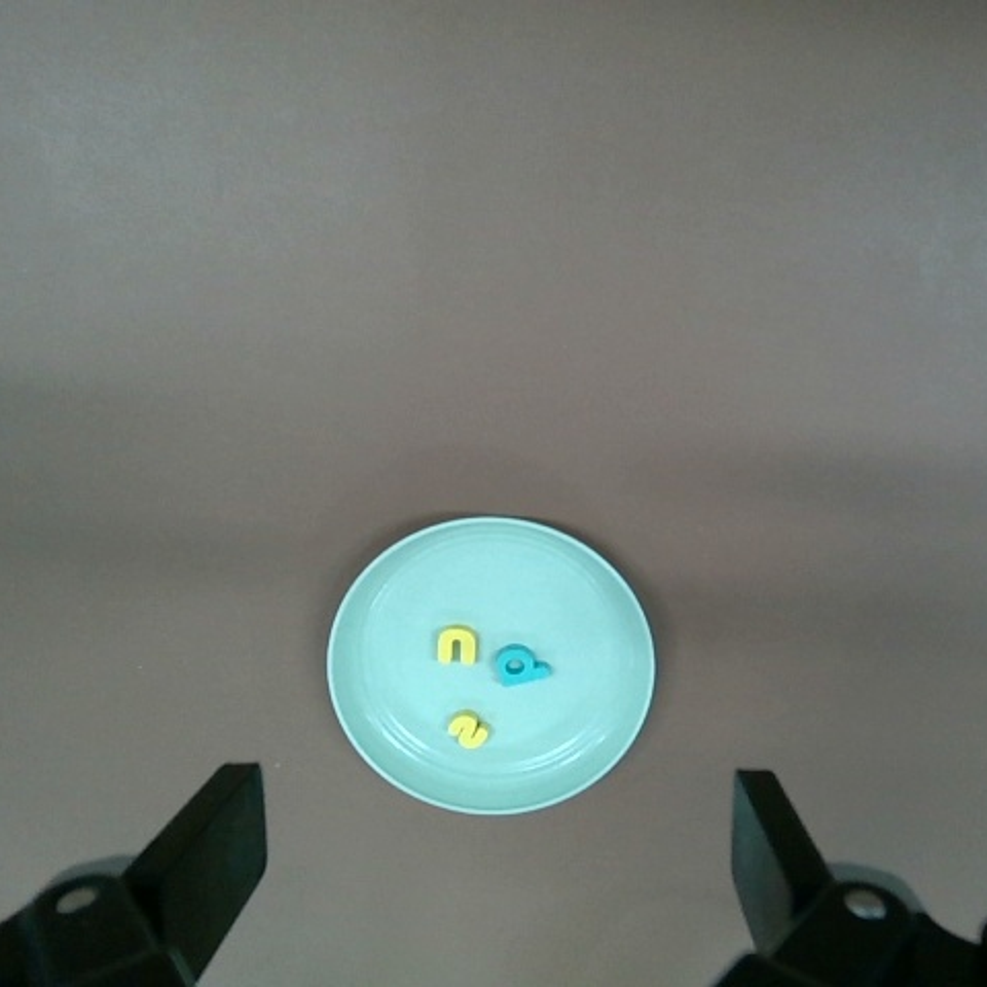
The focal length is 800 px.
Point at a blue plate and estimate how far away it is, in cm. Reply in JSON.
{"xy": [560, 708], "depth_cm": 51.0}
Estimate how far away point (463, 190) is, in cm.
43.5
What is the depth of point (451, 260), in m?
0.444
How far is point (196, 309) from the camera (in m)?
0.450
